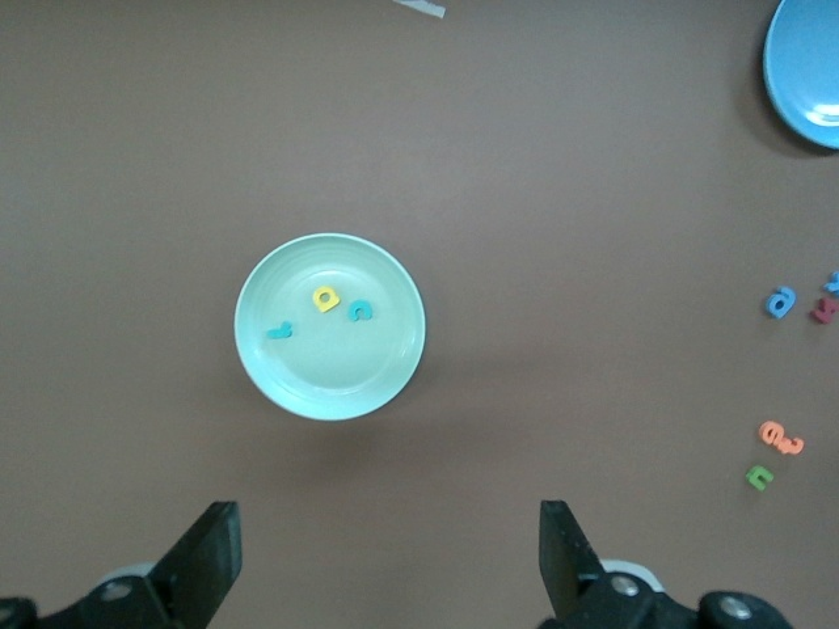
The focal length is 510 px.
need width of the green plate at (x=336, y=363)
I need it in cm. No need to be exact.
about 20 cm
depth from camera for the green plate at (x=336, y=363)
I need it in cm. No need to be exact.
about 56 cm
